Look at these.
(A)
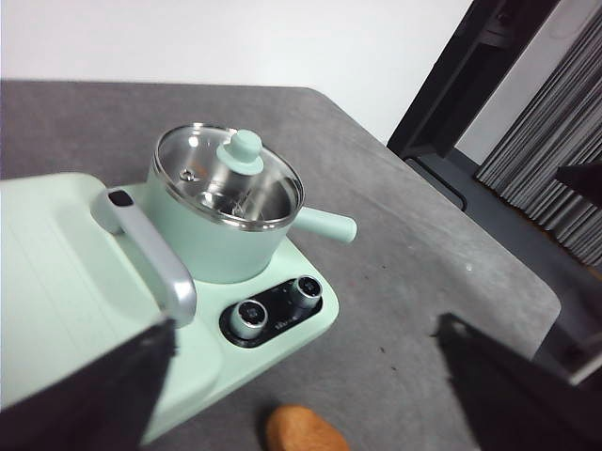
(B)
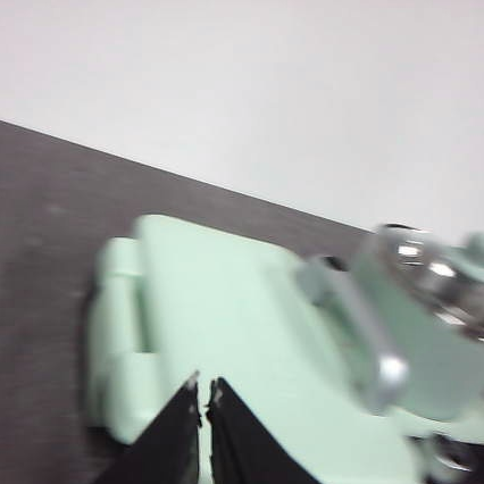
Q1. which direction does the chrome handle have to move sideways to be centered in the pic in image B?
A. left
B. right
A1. A

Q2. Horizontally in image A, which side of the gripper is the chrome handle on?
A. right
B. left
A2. B

